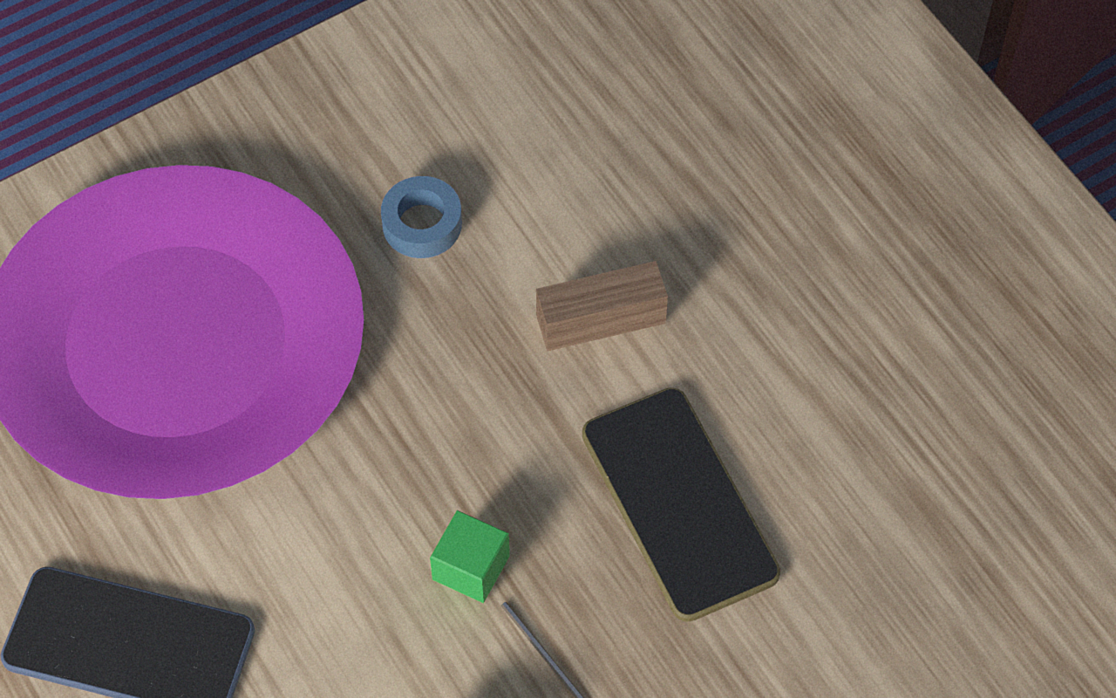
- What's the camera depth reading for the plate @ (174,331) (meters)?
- ~1.63 m.
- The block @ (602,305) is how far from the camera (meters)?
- ~1.60 m.
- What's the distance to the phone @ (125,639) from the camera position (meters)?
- ~1.51 m.
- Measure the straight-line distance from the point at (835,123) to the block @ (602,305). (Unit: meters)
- ~0.24 m.
